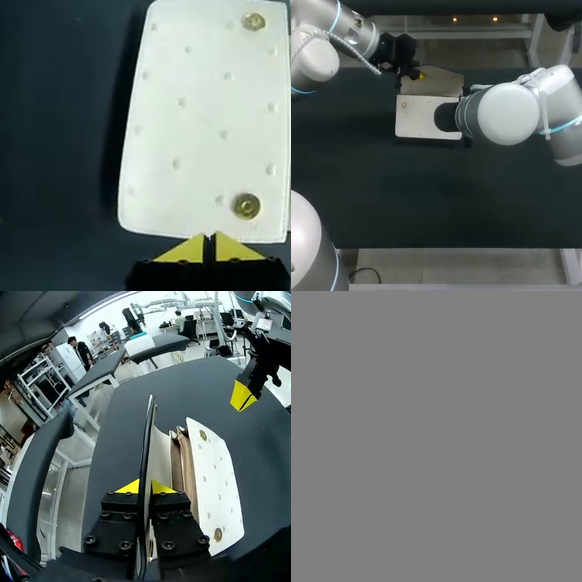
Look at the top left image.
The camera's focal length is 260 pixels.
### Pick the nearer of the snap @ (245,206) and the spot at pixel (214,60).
the snap @ (245,206)

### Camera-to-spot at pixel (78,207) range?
21.2 centimeters

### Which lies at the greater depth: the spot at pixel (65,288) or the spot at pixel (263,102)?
the spot at pixel (65,288)

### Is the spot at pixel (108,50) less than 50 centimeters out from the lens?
yes

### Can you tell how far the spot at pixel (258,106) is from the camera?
17.1 centimeters

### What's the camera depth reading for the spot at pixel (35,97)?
19.5 centimeters

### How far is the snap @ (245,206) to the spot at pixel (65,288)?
16.7 centimeters

